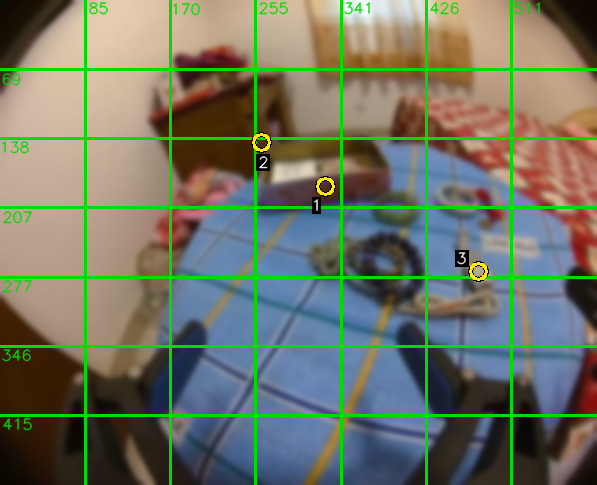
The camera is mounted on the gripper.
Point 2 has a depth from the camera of 120.6 cm.
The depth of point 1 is 31.6 cm.
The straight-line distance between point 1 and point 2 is 108.6 cm.
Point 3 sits 19.3 cm from the camera.
